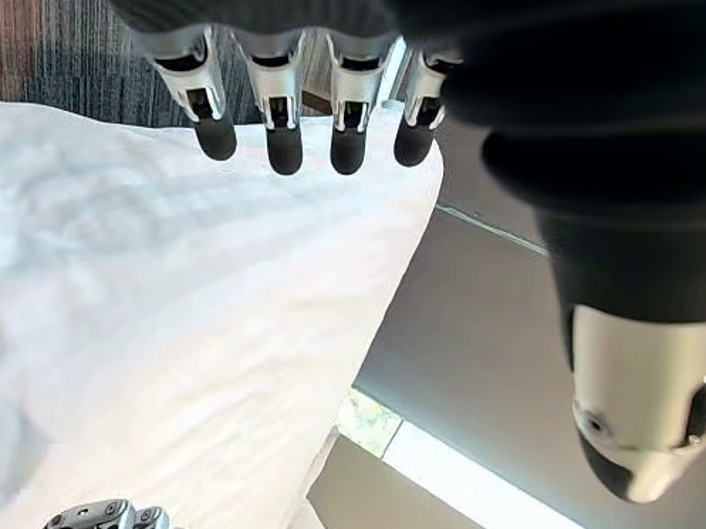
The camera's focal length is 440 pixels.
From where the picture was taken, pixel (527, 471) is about 1.577 m away.
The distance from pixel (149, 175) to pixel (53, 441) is 0.208 m.
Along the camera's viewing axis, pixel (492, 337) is 1.497 m out.
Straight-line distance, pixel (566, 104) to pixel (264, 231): 0.392 m.
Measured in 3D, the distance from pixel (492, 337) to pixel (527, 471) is 0.513 m.
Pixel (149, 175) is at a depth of 0.366 m.
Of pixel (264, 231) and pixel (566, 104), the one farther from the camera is pixel (264, 231).
